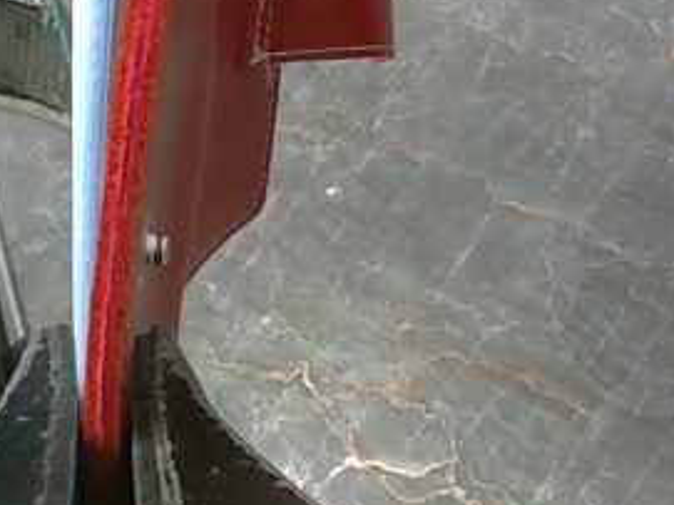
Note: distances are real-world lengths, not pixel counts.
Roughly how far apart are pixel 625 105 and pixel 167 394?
0.28 m

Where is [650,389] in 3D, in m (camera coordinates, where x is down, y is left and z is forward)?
(0.036, -0.080, 0.306)

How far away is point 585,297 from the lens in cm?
33.4

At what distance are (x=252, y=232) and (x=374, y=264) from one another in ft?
0.25

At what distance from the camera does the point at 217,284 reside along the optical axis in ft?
1.47

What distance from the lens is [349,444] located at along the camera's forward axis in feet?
1.18

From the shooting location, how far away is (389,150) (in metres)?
0.43

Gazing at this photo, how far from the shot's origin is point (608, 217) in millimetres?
345

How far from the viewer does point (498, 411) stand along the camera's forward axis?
0.33m

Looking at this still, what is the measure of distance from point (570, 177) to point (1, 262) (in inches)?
13.77

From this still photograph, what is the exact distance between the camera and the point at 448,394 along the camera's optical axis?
1.131 feet

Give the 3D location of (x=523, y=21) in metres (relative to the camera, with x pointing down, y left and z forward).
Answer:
(-0.087, -0.067, 0.420)

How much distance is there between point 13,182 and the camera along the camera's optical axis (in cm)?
64.0

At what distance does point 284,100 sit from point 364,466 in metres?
0.20

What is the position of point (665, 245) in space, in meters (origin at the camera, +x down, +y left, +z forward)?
(-0.002, -0.090, 0.327)

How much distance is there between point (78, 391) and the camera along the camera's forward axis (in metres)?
0.11

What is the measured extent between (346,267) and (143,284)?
288 millimetres
